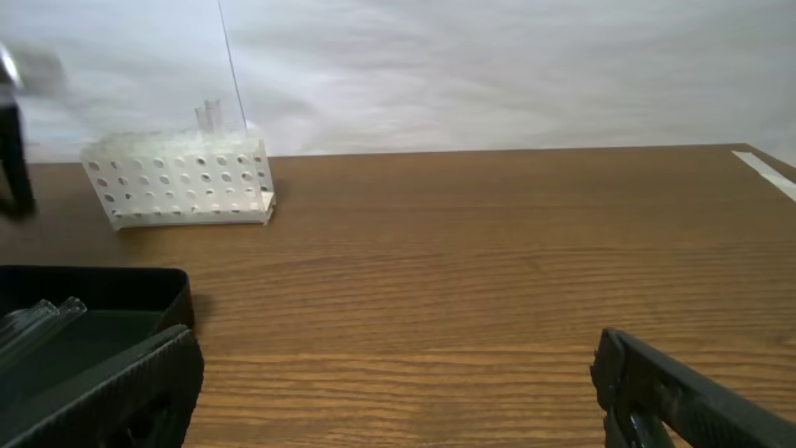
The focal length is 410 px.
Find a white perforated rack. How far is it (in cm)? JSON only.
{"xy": [189, 176], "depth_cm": 43.4}
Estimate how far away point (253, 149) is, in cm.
42.7
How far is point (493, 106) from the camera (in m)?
0.588
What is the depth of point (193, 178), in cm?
43.6
